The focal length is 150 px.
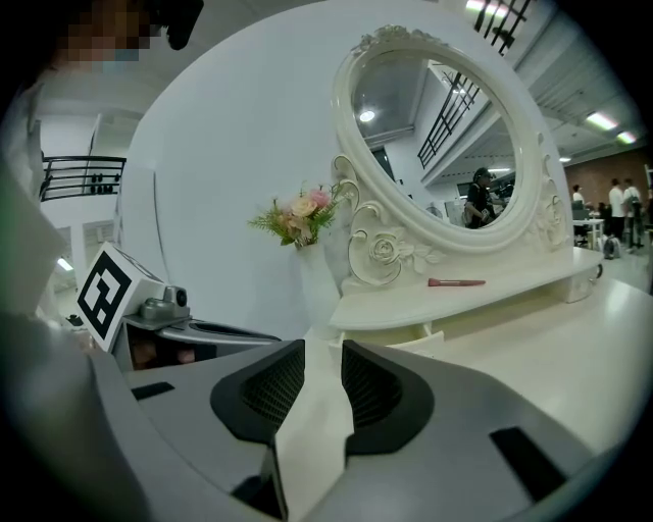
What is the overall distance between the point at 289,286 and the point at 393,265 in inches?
11.87

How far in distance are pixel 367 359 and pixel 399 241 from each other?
29.4 cm

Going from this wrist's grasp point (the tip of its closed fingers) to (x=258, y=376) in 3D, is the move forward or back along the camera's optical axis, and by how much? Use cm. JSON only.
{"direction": "back", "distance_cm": 5.1}

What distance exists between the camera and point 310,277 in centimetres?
35.5

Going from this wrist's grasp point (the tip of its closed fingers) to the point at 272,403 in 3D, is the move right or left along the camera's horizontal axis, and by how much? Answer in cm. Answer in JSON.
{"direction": "left", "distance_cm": 2.0}

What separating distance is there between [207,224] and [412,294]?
730mm

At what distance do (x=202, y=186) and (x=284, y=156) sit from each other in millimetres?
409

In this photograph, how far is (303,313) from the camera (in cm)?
46.2

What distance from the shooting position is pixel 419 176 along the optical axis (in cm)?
390.8

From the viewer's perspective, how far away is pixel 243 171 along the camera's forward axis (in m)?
0.42

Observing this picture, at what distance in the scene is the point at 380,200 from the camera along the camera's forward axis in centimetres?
30.0

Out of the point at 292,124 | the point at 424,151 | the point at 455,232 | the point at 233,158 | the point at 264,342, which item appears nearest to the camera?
the point at 264,342

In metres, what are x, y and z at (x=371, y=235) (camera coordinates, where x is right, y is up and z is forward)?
(0.106, 0.065, 0.332)

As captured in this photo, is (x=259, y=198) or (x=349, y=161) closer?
(x=349, y=161)

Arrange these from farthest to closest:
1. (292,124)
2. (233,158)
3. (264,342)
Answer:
(233,158), (292,124), (264,342)

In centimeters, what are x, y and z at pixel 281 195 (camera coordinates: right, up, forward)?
(-12.3, 19.5, 40.4)

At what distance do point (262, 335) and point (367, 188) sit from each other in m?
0.33

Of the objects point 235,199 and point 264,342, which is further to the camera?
point 235,199

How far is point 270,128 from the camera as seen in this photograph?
366 millimetres

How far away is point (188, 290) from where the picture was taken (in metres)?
0.69

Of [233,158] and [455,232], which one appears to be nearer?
[455,232]

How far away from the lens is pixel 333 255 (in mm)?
403

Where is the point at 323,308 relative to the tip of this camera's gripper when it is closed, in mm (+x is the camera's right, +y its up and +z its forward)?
(6, -53, 253)

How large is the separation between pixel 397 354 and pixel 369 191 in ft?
1.03

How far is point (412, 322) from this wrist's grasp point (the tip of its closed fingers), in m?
0.18

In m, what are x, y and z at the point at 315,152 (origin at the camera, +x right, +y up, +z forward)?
(-0.023, 0.291, 0.348)

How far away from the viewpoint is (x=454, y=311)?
193 millimetres
